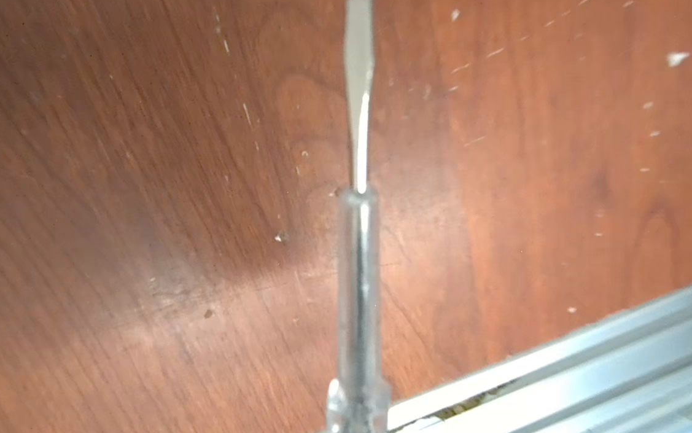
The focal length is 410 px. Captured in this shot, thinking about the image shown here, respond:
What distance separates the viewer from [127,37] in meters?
0.130

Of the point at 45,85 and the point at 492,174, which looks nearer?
the point at 45,85

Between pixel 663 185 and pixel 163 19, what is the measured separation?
8.18 inches

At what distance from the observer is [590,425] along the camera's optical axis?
0.690ft

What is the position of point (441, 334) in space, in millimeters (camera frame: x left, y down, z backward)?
(-43, 50, -179)

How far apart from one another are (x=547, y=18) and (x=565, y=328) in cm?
12.9

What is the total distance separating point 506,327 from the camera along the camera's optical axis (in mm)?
185

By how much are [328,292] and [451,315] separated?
2.25 inches

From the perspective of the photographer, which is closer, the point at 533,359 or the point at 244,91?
the point at 244,91

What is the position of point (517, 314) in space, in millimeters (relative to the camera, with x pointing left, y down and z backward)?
(-80, 43, -185)

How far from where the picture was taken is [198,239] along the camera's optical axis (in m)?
0.148

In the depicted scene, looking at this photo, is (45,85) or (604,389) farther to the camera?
(604,389)

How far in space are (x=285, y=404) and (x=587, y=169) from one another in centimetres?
15.9

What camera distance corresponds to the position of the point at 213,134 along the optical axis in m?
0.141

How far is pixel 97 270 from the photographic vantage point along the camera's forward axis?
5.72 inches

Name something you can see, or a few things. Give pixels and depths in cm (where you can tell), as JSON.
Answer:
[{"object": "clear-handled flat-blade screwdriver", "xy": [359, 288]}, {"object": "brown wooden table", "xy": [34, 128], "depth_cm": 13.2}]

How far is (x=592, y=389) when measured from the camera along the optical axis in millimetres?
205

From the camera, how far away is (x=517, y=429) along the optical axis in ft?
0.664
